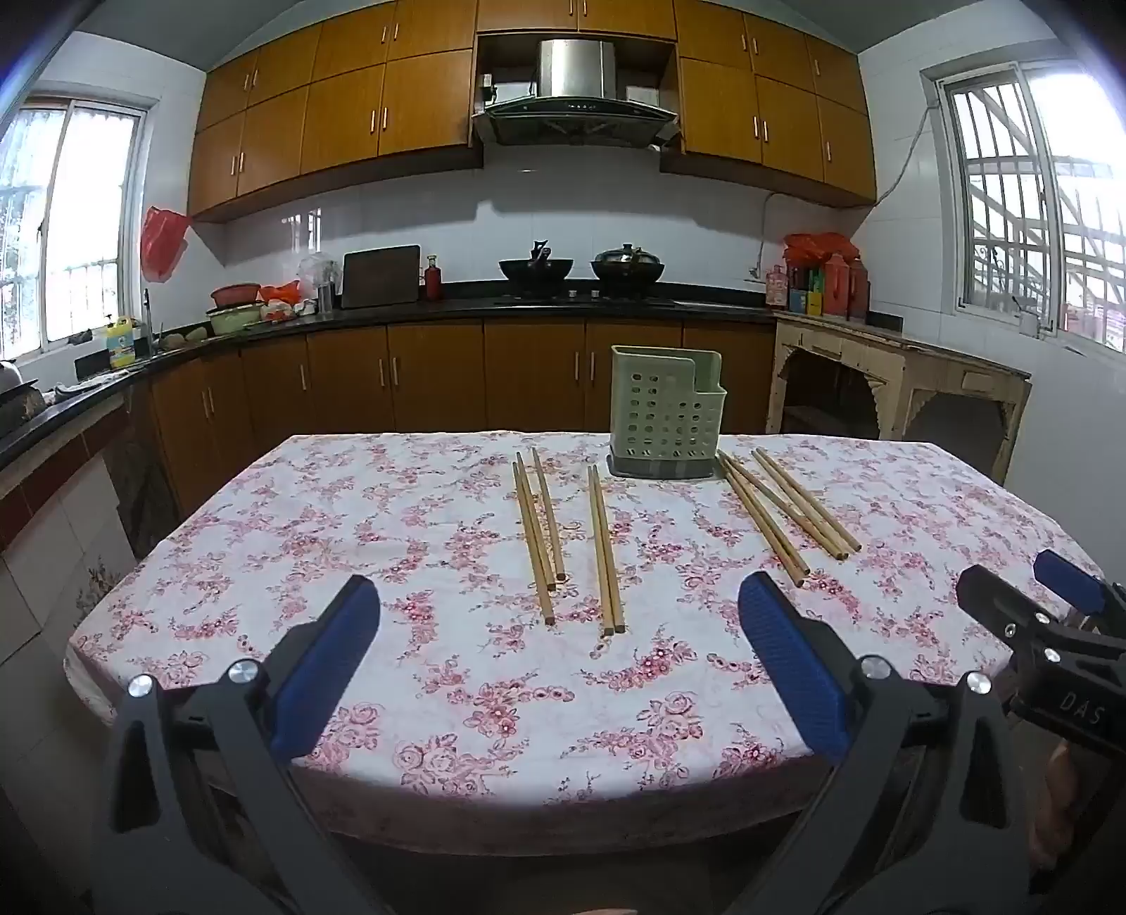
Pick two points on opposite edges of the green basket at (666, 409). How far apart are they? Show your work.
Real size ≈ 13.2 cm
Opposite edges: (610, 411), (722, 415)
Size in pixels = √((722 - 610)² + (415 - 411)²) = 112 px
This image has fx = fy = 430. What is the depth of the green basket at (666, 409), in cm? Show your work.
Depth = focal length × real size / size in pixels = 430 × 13.2 / 112 = 50.7 cm
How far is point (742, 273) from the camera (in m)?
2.004
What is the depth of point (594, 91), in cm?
138.7
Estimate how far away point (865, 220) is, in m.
1.633
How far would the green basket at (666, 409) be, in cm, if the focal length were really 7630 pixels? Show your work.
Depth = focal length × real size / size in pixels = 7630 × 13.2 / 112 = 899.2 cm
